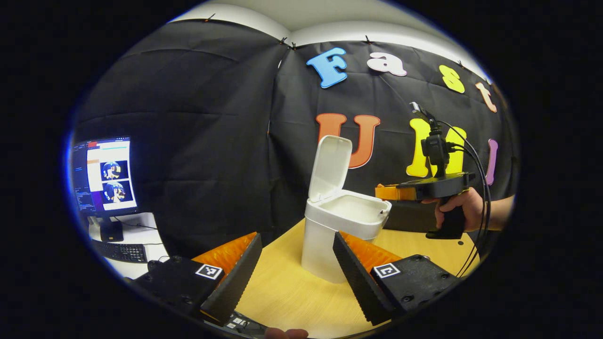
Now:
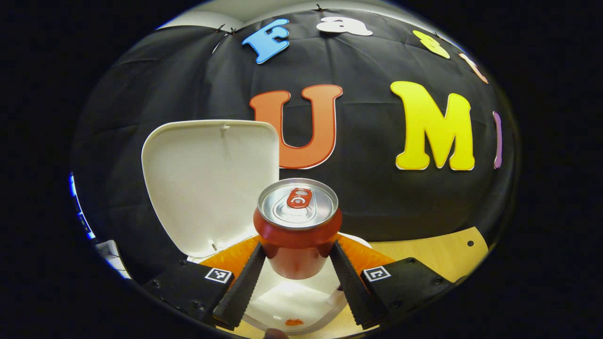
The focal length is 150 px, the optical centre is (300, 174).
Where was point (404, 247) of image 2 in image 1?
[407, 236]
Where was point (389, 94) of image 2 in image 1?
[408, 127]
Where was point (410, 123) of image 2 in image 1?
[418, 147]
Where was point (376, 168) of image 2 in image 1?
[393, 173]
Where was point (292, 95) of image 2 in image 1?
[347, 119]
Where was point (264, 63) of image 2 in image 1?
[327, 88]
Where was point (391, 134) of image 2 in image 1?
[405, 153]
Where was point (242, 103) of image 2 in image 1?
[310, 117]
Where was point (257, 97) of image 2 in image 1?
[322, 115]
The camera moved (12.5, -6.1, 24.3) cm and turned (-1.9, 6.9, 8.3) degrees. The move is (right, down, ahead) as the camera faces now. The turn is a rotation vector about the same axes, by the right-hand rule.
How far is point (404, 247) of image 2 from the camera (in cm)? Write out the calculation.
Same point in image 1: (407, 236)
Lens distortion: too large to triangulate
Estimated depth ≈ 39.7 cm
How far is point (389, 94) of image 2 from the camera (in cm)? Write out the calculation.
Same point in image 1: (408, 127)
Lens distortion: too large to triangulate
Estimated depth ≈ 32.2 cm
